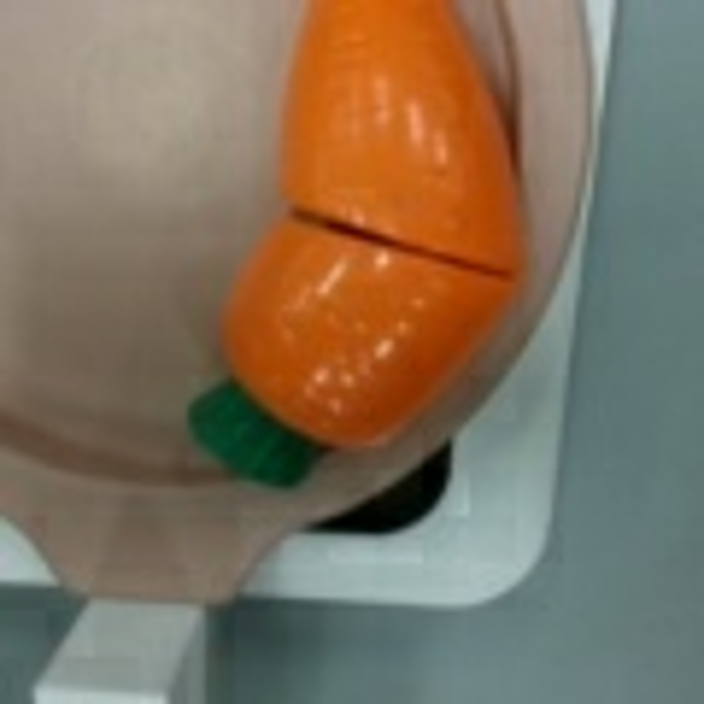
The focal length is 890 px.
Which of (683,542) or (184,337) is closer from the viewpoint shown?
(184,337)

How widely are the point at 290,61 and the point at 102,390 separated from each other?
6.3cm

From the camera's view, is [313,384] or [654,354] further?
[654,354]

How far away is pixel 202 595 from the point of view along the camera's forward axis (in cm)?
15.0

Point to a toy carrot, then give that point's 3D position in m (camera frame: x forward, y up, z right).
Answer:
(378, 249), at (0.112, 0.017, 0.000)

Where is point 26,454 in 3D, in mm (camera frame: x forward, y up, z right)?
(148, -12, -59)

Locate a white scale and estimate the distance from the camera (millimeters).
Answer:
[501,542], 169 millimeters

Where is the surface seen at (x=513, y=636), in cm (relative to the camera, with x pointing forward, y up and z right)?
(21.0, -6.1, 3.1)

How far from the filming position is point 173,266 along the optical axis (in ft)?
0.484

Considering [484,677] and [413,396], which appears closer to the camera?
[413,396]

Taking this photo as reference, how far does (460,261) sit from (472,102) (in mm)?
20

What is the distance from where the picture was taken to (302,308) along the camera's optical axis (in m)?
0.116

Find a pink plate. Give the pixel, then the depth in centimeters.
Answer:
(120, 220), 14.6 centimeters

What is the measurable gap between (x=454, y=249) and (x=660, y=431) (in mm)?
106

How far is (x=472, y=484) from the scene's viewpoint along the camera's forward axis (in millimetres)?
166

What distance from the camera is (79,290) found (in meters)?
0.149

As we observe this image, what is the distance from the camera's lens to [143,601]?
15.1cm

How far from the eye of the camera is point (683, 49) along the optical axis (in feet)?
0.594

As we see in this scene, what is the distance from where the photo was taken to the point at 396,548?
0.556 feet

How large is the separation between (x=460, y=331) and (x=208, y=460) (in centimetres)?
5.6
